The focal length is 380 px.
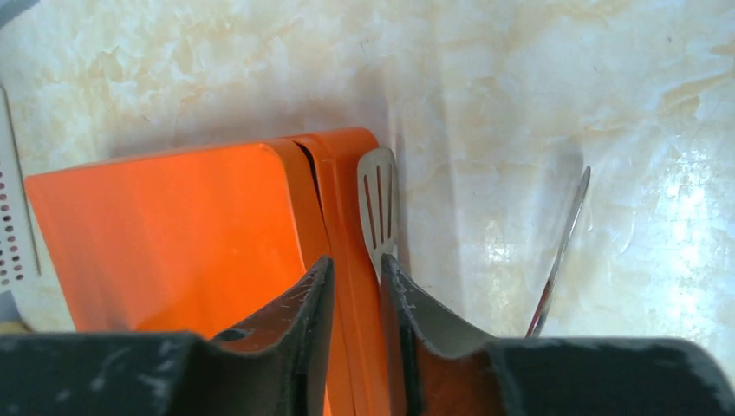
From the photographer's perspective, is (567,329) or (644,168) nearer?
(644,168)

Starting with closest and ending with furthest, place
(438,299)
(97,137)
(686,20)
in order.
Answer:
1. (686,20)
2. (438,299)
3. (97,137)

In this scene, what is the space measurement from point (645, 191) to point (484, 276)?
0.289 feet

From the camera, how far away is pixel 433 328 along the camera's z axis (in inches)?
3.07

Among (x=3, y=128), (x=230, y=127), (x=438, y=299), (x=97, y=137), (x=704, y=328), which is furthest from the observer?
(x=3, y=128)

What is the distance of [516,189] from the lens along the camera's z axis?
195mm

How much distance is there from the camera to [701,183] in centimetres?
15.8

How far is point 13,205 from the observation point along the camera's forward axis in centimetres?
48.1

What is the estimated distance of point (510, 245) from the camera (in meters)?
0.204

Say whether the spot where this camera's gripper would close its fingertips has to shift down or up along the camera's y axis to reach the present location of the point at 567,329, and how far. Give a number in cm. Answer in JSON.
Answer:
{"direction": "down", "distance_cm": 4.4}

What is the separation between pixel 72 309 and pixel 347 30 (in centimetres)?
35.2

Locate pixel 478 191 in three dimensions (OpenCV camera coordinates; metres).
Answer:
(0.061, -0.010, 0.205)

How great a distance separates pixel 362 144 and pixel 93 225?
0.221 meters

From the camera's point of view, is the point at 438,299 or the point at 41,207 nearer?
the point at 438,299

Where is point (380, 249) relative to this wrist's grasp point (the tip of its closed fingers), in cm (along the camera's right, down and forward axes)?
(1.1, 0.2, 6.7)

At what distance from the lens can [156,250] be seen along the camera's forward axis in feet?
0.794

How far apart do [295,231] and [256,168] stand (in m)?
0.034

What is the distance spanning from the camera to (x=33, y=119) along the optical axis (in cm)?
43.0

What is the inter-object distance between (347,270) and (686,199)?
0.516 ft

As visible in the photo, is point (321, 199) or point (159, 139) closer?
point (321, 199)

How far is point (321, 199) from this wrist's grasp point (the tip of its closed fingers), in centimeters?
4.4

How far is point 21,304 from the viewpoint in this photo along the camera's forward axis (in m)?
0.612

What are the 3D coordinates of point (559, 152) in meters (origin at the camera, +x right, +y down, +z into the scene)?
(0.093, -0.028, 0.181)

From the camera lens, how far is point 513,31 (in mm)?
177

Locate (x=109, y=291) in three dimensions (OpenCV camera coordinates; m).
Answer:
(-0.206, 0.065, 0.295)

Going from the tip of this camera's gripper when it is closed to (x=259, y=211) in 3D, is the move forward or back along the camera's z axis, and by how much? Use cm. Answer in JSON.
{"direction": "forward", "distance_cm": 3.1}

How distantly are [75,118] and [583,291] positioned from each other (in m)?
0.477
